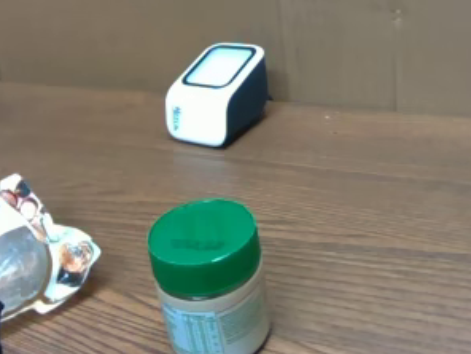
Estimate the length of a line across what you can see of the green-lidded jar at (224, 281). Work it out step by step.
True span ≈ 6.1 cm
Edges: (159, 293), (263, 274)
Span in the image = sqrt((263 - 159)^2 + (293 - 274)^2) = 106 px
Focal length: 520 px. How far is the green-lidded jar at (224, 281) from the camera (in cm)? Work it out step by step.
Depth = focal length * true span / span in the image = 520 * 6.1 / 106 = 29.9 cm
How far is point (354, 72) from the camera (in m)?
0.65
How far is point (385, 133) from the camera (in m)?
0.59
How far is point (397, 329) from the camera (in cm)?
33.3
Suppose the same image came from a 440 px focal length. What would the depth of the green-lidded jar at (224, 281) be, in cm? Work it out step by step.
Depth = focal length * true span / span in the image = 440 * 6.1 / 106 = 25.3 cm
